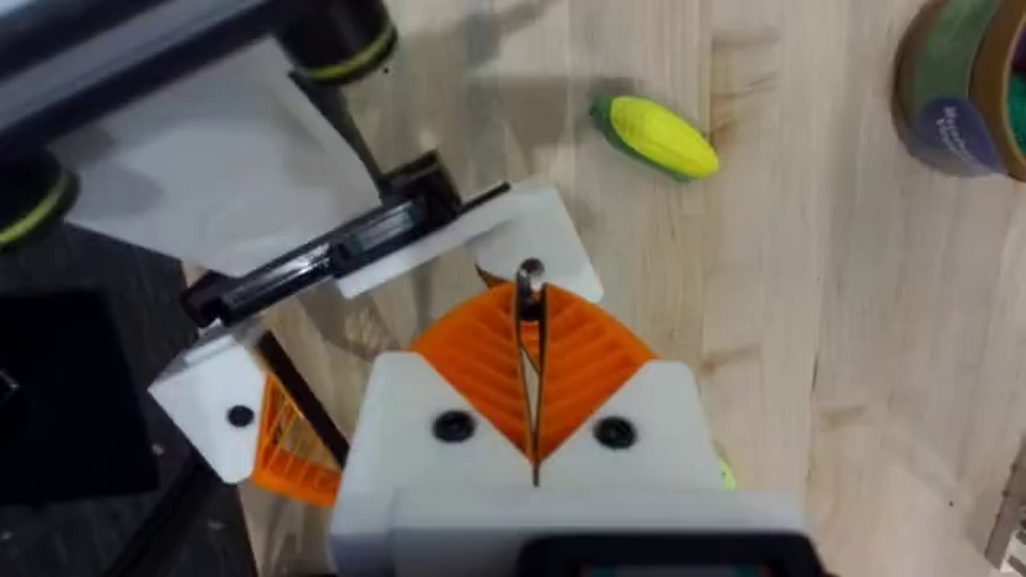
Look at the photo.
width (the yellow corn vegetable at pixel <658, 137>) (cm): 3.4
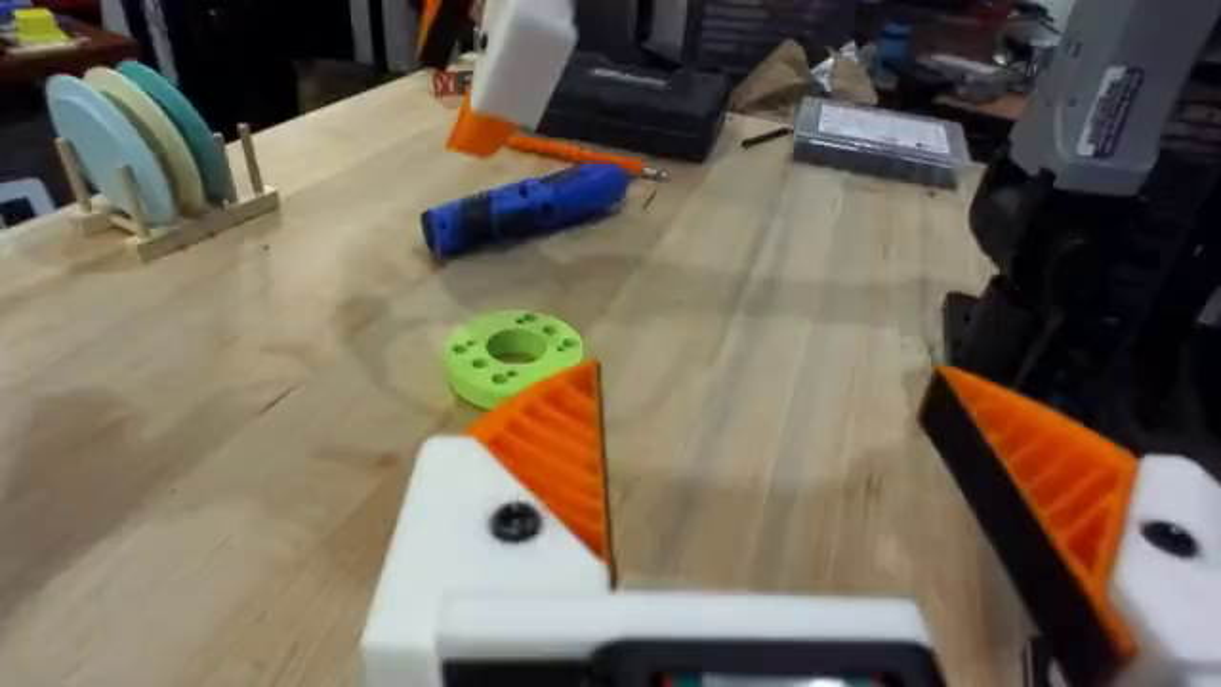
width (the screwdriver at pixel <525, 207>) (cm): 4.9
